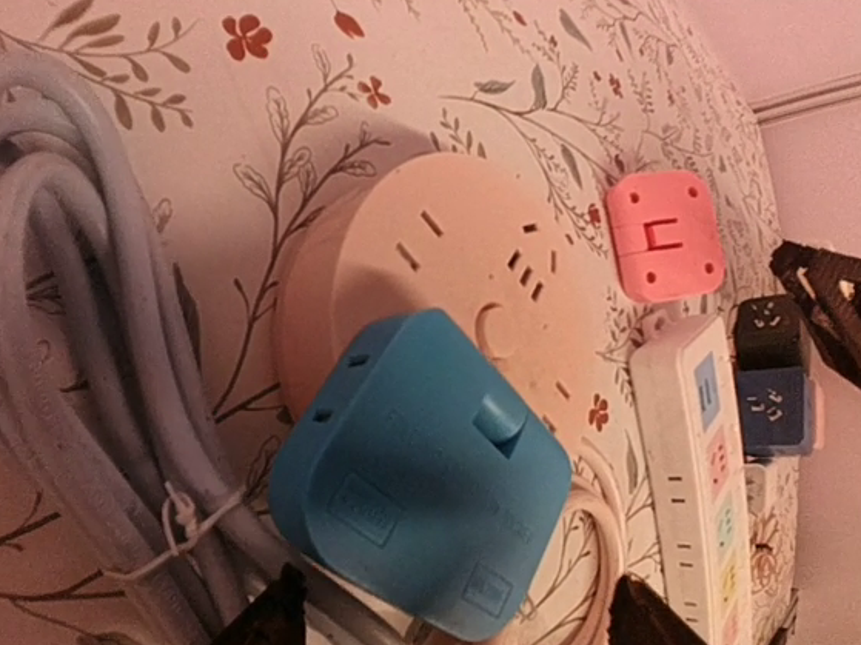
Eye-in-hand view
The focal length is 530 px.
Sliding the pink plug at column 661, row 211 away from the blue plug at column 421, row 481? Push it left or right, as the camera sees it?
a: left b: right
b
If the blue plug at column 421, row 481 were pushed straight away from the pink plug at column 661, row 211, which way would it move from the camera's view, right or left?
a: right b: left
b
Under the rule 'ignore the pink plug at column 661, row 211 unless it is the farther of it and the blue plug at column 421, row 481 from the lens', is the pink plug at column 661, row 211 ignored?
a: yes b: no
b
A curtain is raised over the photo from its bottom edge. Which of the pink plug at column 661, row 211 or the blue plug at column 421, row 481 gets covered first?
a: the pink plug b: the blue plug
b
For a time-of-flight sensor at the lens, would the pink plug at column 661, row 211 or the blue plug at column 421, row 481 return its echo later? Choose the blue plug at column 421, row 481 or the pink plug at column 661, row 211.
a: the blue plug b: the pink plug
b
